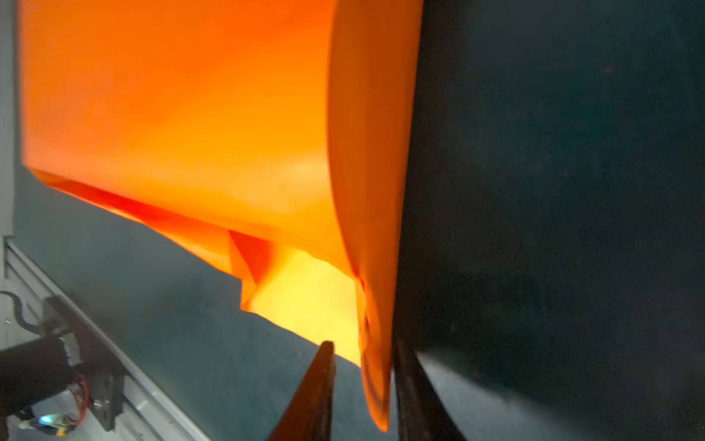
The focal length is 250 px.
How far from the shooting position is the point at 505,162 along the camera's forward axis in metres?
0.099

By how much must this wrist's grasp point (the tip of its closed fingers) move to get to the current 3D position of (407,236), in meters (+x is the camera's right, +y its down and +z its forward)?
(0.025, -0.042, 0.022)

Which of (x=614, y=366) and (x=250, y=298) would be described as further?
(x=250, y=298)

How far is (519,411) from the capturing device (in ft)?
0.333

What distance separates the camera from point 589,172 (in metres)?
0.088

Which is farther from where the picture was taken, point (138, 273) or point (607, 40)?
point (138, 273)

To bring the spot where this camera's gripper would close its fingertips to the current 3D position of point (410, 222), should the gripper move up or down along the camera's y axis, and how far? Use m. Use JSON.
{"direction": "up", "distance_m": 0.048}

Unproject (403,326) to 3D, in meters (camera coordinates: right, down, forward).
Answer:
(0.024, 0.049, 0.121)

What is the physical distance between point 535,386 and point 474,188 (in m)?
0.077

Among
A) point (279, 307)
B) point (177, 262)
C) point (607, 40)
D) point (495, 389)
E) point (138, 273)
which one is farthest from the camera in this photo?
point (138, 273)

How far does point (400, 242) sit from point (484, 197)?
41 millimetres

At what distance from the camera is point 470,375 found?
109 mm

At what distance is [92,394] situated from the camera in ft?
0.821

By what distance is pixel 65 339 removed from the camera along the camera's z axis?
27.0 cm

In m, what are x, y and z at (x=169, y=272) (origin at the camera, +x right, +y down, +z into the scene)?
(-0.157, 0.044, 0.209)

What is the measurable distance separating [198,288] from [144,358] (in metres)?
0.116

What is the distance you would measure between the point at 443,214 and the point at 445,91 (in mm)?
49

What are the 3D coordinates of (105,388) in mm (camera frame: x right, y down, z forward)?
(-250, 160, 247)

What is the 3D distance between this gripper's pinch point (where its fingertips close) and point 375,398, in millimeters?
18

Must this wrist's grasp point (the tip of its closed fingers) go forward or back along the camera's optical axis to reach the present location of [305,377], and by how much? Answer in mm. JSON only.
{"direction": "back", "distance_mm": 18}

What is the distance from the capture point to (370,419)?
0.132 m

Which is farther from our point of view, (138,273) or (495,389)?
(138,273)

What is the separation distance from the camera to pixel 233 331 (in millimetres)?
176

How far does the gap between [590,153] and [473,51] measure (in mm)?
57

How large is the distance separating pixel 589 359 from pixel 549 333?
1.4 centimetres

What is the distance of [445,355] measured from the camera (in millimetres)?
113

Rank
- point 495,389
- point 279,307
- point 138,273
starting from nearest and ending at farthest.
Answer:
point 495,389, point 279,307, point 138,273
